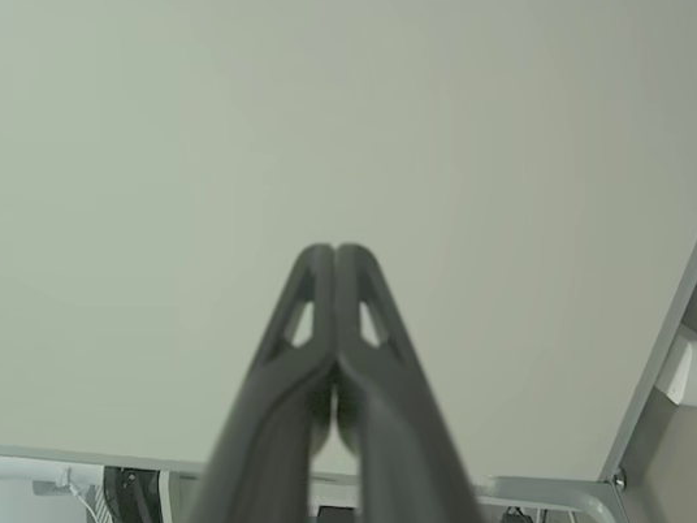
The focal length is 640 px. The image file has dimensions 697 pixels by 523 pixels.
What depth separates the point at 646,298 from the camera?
0.802 meters

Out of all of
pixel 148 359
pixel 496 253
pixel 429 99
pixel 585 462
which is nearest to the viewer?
pixel 429 99

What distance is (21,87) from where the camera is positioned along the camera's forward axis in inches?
25.95

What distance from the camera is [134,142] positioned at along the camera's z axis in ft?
2.277

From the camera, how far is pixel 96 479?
1111mm

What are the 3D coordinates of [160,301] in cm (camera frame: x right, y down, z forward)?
(-24.0, 5.0, 80.9)

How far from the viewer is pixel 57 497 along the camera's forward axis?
1.125m

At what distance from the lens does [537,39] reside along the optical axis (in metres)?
0.630

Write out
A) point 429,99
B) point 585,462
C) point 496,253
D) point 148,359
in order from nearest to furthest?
point 429,99
point 496,253
point 148,359
point 585,462

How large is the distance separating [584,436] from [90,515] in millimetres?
865

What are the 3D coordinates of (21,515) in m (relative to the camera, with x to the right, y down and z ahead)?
(-0.594, 0.461, 1.154)

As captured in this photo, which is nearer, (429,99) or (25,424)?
(429,99)

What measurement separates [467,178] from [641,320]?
1.030 ft

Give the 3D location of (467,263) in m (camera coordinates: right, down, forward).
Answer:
(0.143, 0.002, 0.775)

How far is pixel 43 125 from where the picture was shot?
0.682 meters

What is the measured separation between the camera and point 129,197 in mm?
730

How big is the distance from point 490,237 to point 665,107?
0.233 metres

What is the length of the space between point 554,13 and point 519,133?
127 millimetres

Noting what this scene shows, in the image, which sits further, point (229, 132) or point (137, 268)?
point (137, 268)

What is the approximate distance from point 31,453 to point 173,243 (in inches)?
18.08

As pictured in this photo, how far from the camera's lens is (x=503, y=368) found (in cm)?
86.5

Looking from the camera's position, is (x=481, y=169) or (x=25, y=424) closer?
(x=481, y=169)

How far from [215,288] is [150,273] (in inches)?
3.21
